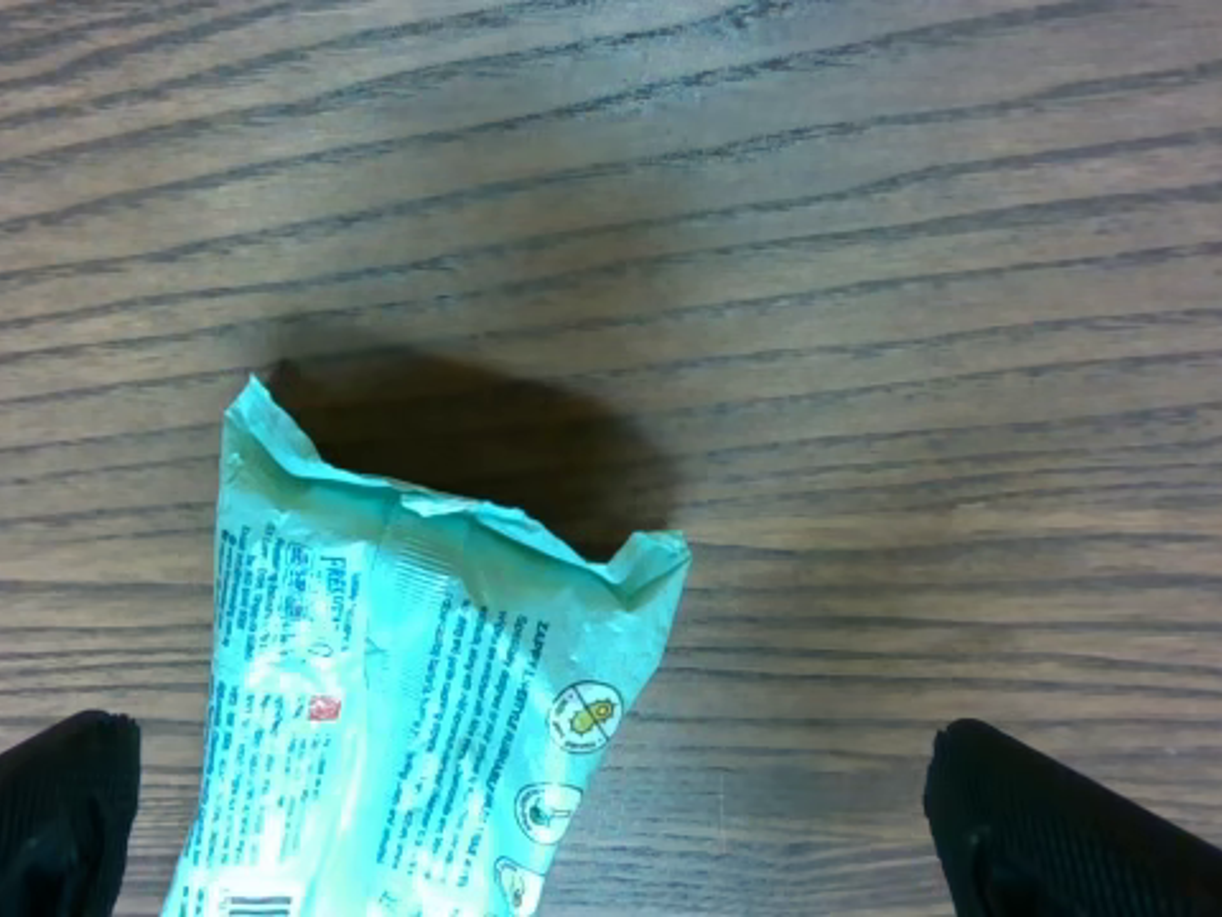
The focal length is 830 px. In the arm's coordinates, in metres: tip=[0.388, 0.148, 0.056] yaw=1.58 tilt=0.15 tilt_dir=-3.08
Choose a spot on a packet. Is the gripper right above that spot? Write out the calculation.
Packet: pixel (434, 658)
Spot straight below the gripper: (539, 626)
Gap right in the image ≈ -0.016 m
Gap up in the image ≈ -0.008 m
Image right, in the arm's axes = (cos(yaw), sin(yaw)) = (cos(1.58), sin(1.58)) = (-0.009, 1.000)
Image up, in the arm's axes = (-sin(yaw), cos(yaw)) = (-1.000, -0.009)
Move = gap right * image right + gap up * image up = -0.016 * (-0.009, 1.000) + (-0.008) * (-1.000, -0.009) = (0.008, -0.016) m
Target = tip + move = (0.388, 0.148) + (0.008, -0.016) = (0.396, 0.132) m
Distance to move = sqrt(0.008^2 + (-0.016)^2) = 0.018 m
Lined up (within 0.02 m)? 0.018 < 0.02, so yes
